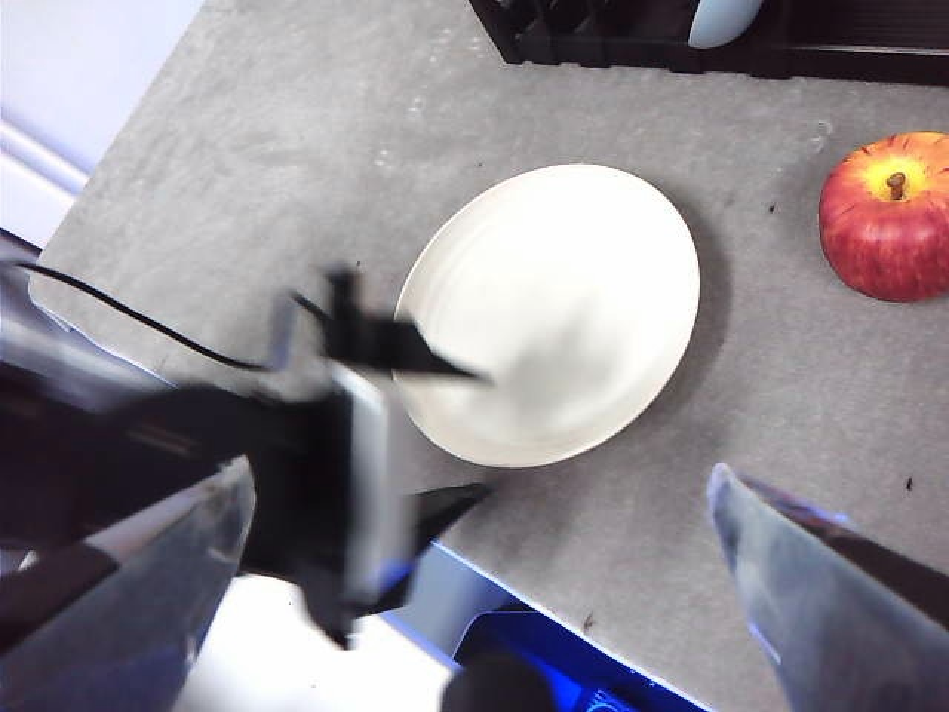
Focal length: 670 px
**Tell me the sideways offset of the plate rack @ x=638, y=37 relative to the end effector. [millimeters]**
103 mm to the right, approximately.

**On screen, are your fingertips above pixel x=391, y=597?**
Yes.

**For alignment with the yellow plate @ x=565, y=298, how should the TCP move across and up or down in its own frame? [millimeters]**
Move the gripper 52 mm to the right and 49 mm down.

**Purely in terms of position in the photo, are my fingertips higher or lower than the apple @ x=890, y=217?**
In the photo, the fingertips appear lower than the apple @ x=890, y=217.

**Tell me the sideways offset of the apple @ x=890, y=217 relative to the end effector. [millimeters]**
173 mm to the right, approximately.

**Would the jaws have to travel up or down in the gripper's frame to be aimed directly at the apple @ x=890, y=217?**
To aim directly at the apple @ x=890, y=217, the end effector must shift, in its own frame, up.

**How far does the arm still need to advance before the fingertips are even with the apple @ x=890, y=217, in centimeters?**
Roughly 17.4 cm ahead of the tips.

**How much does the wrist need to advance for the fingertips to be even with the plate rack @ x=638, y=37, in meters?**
Something like 0.379 m.

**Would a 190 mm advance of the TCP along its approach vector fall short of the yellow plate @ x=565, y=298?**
Yes.

